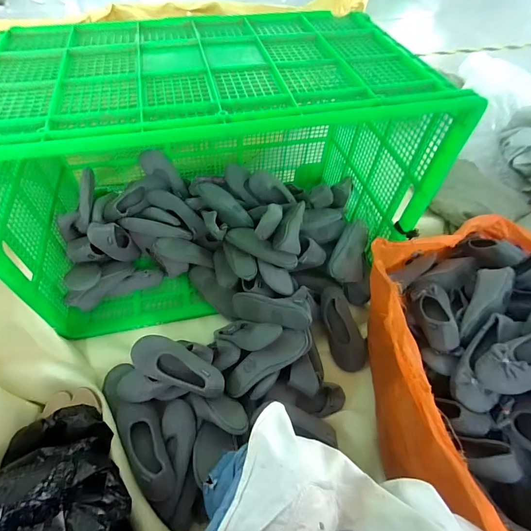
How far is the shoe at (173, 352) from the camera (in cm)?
81.7
